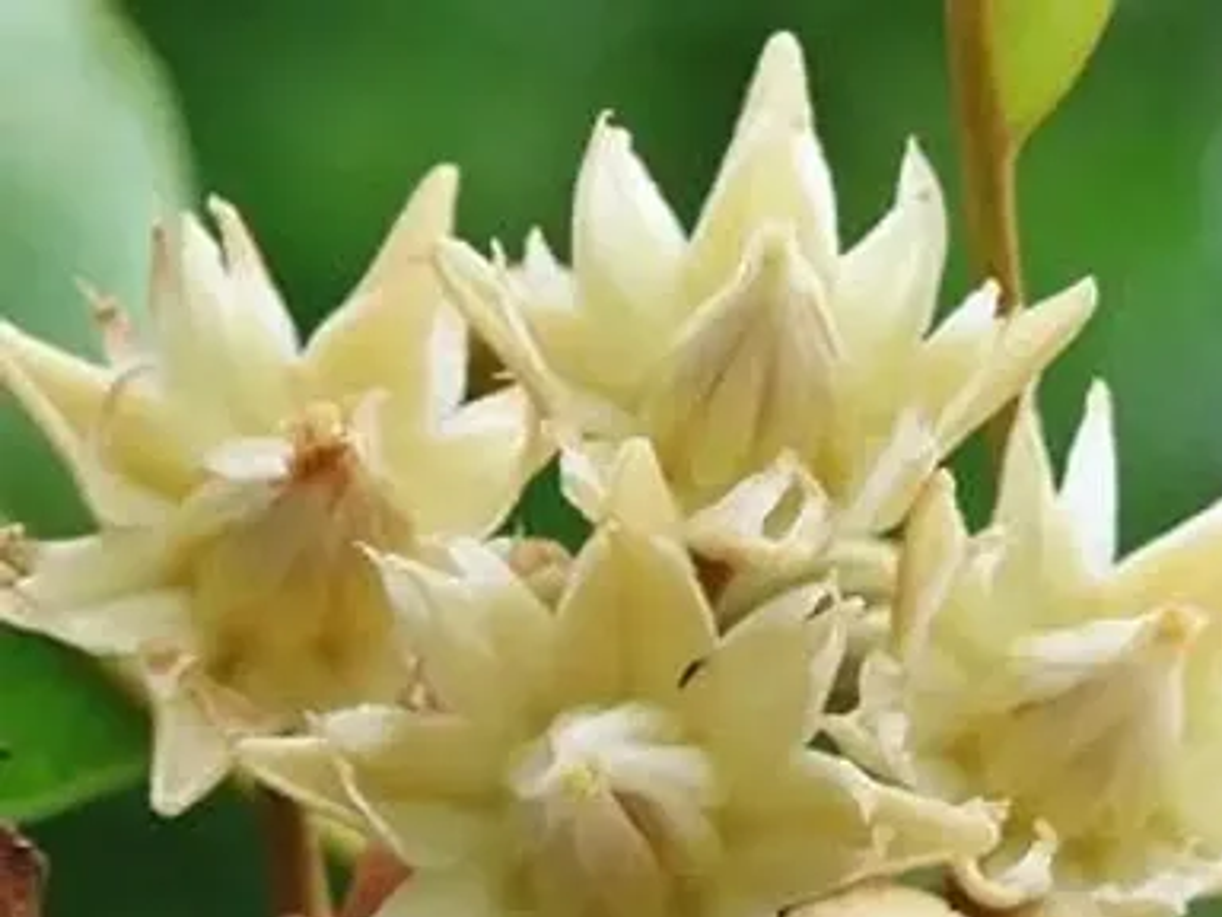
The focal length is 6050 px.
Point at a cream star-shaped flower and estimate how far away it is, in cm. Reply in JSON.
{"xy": [599, 788], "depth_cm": 14.4}
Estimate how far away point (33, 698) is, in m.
0.168
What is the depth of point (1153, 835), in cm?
15.0
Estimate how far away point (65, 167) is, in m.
0.183
